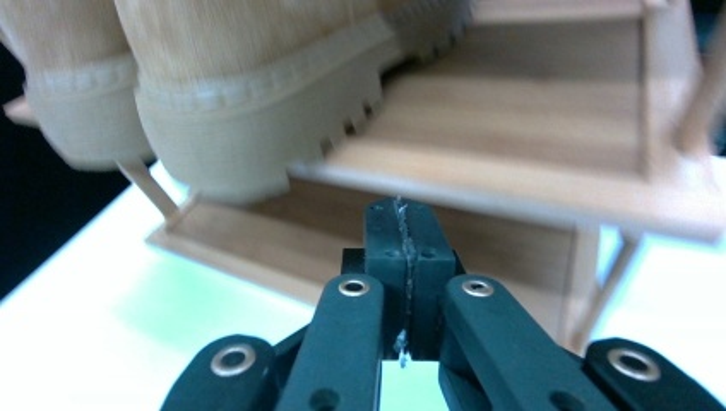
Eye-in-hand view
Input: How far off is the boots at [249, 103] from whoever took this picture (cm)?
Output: That's 15.0 centimetres.
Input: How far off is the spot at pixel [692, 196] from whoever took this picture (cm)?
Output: That's 12.3 centimetres.
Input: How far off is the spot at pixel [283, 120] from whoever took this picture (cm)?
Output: That's 15.9 centimetres.
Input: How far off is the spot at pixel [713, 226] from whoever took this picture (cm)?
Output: That's 11.4 centimetres.
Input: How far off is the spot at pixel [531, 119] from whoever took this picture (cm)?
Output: That's 17.0 centimetres.
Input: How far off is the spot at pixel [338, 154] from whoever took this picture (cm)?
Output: That's 17.8 centimetres.
